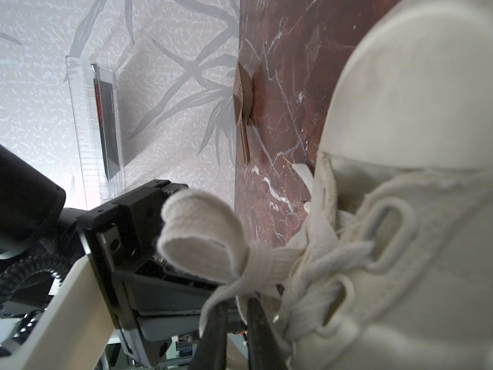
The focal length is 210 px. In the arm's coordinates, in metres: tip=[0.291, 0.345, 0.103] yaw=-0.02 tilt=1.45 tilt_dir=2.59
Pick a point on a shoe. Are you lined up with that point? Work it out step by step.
Shoe: at (408, 275)
Spot straight below the gripper: (237, 307)
Gap right in the image ≈ 0.046 m
Gap up in the image ≈ 0.026 m
Image right, in the arm's axes = (cos(yaw), sin(yaw)) = (cos(-0.02), sin(-0.02)) = (1.000, -0.020)
Image up, in the arm's axes = (-sin(yaw), cos(yaw)) = (0.020, 1.000)
Move = gap right × image right + gap up × image up = 0.046 × (1.000, -0.020) + 0.026 × (0.020, 1.000) = (0.047, 0.025) m
Goal = tip + move = (0.291, 0.345) + (0.047, 0.025) = (0.338, 0.370) m
Distance to move = √(0.047² + 0.025²) = 0.053 m
Lined up (within 0.02 m)? 0.053 ≥ 0.02, so no
